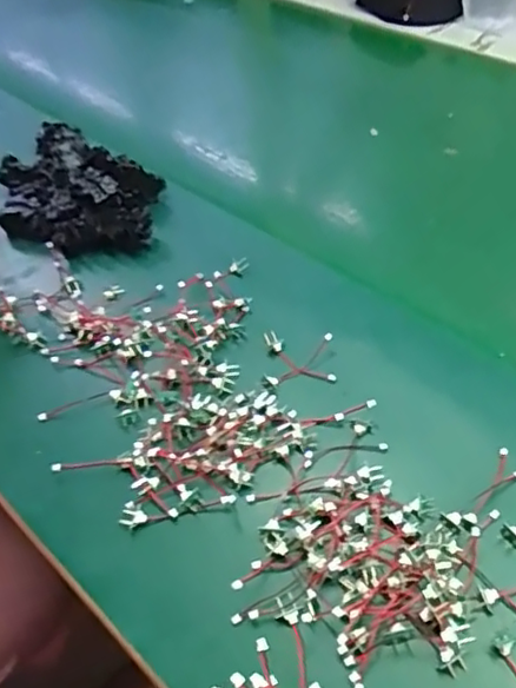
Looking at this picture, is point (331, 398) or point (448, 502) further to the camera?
point (331, 398)

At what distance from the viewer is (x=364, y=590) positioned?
359 millimetres

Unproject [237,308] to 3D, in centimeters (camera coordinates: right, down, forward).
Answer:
(-1.5, -2.6, 53.6)

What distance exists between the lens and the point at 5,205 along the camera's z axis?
66.0 cm

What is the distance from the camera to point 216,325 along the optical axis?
20.58 inches

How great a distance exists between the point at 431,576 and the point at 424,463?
0.079 meters

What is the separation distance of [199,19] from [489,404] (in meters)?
0.901

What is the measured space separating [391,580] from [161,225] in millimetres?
394

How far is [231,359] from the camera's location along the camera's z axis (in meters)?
0.501

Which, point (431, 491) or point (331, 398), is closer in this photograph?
point (431, 491)

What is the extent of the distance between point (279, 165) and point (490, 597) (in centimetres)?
130.7

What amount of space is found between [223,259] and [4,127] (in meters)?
0.468

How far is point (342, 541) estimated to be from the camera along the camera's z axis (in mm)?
381

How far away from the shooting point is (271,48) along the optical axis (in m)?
1.218

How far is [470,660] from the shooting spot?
1.092 ft

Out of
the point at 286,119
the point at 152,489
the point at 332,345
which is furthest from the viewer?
the point at 286,119

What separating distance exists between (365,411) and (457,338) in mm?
114

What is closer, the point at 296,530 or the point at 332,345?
the point at 296,530

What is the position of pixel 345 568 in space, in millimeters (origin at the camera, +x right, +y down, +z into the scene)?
(49, 126, 368)

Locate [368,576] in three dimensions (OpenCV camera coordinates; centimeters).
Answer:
(6.1, 12.9, 36.3)

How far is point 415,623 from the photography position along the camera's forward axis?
0.341m

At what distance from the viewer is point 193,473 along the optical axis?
43.5 centimetres

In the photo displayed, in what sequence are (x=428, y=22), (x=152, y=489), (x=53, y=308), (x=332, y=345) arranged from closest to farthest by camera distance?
1. (x=152, y=489)
2. (x=332, y=345)
3. (x=53, y=308)
4. (x=428, y=22)
